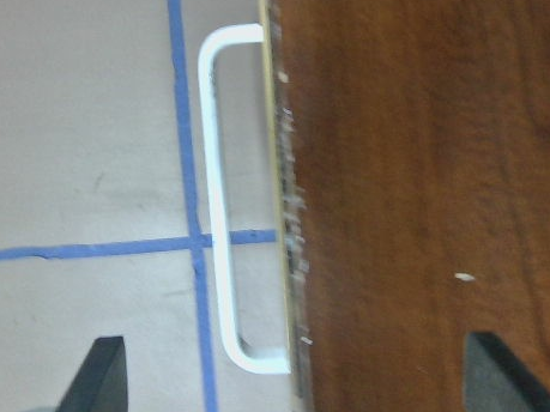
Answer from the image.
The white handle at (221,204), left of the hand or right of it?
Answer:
left
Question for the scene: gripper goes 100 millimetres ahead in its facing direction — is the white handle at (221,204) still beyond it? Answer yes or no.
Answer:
yes
